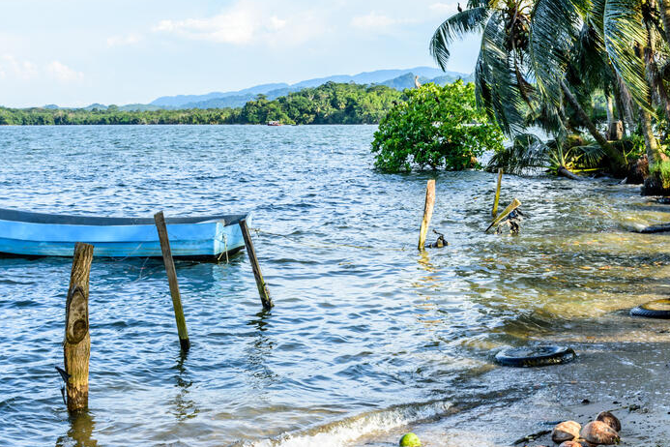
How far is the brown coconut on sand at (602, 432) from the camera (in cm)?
649.6
